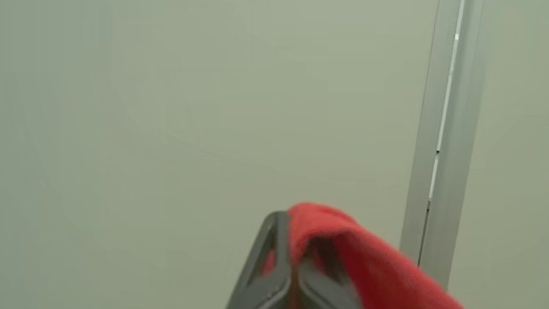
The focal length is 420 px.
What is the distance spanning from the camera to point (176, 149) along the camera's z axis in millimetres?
495

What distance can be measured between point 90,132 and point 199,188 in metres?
0.140

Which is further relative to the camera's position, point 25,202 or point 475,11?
point 475,11

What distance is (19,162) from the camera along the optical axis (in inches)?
18.40

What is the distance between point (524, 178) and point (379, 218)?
0.215 m

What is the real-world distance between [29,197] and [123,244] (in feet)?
0.387

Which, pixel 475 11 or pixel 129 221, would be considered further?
pixel 475 11

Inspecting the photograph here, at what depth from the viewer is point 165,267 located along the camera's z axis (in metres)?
0.489

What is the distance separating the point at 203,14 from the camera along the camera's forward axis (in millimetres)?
501

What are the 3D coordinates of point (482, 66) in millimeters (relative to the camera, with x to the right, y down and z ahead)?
(273, -115, 554)

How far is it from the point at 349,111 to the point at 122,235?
1.036ft

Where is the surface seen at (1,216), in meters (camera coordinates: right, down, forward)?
(-0.313, 0.071, 0.463)

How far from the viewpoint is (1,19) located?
466 millimetres

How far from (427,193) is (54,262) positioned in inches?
18.64

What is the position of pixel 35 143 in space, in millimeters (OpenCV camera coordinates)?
(-272, -12, 470)

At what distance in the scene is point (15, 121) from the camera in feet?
1.532

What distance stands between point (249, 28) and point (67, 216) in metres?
0.308

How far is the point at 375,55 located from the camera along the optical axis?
0.533 meters

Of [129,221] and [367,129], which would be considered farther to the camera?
[367,129]

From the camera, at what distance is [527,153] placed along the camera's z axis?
56.3 cm

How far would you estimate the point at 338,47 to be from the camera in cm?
52.6
